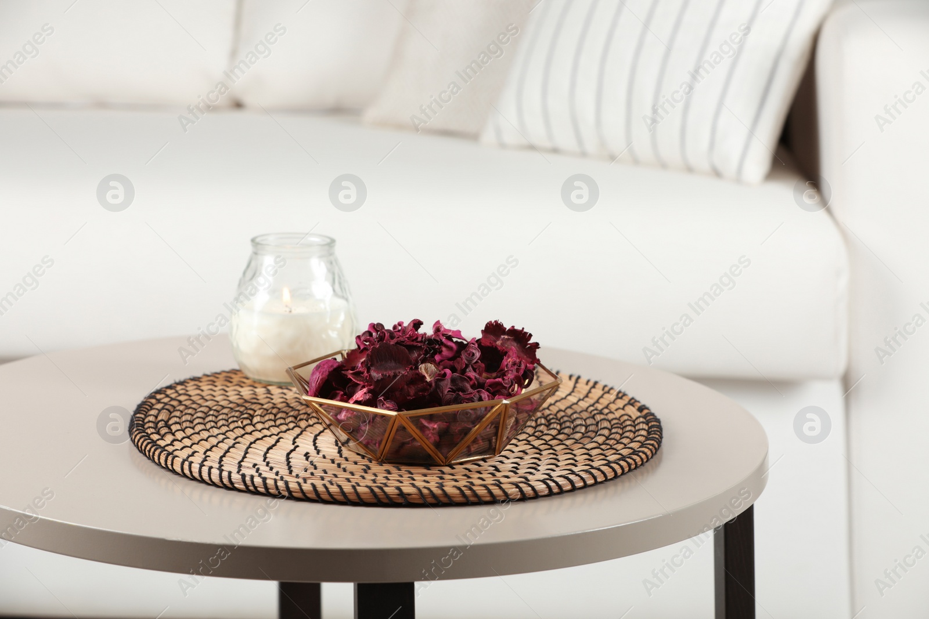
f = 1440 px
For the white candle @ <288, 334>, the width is 0.099 m.
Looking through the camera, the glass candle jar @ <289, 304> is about 1.156 m away.
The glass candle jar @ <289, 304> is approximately 0.098 m in width.
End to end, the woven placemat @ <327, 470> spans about 0.370 m.
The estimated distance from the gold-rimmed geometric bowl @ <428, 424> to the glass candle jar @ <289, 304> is 0.245 m.
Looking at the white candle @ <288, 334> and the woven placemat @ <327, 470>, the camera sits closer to the woven placemat.
